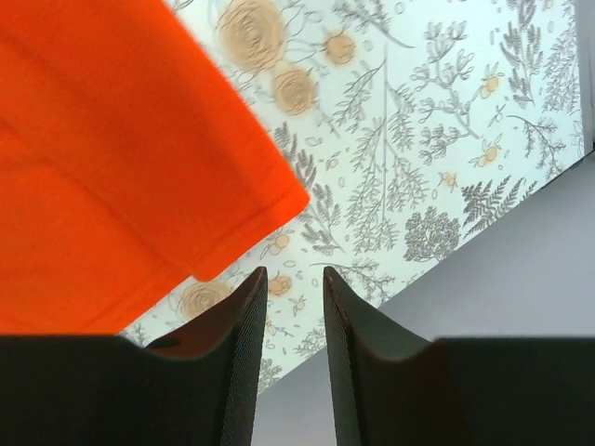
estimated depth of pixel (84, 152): 7.8 inches
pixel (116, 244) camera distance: 9.0 inches
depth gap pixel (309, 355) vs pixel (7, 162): 5.5 inches
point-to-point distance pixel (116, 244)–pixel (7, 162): 2.8 inches
